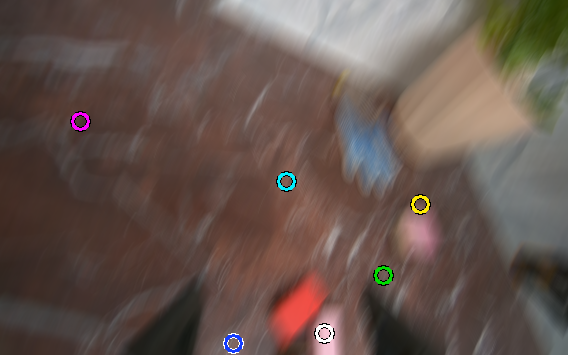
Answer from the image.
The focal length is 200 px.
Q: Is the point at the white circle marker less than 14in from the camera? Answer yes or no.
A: Yes.
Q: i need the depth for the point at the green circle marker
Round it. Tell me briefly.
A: About 12in.
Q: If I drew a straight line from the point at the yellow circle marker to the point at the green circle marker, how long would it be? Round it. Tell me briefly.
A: Estimated: 8in.
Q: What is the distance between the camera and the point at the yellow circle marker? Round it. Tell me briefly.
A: 16in, roughly.
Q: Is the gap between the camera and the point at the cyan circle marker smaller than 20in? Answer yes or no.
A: Yes.
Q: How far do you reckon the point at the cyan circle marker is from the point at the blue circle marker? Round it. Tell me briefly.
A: roughly 7in
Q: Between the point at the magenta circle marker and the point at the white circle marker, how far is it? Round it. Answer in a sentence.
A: It comes to 13in.
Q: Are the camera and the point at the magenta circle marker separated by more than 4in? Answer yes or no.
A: Yes.
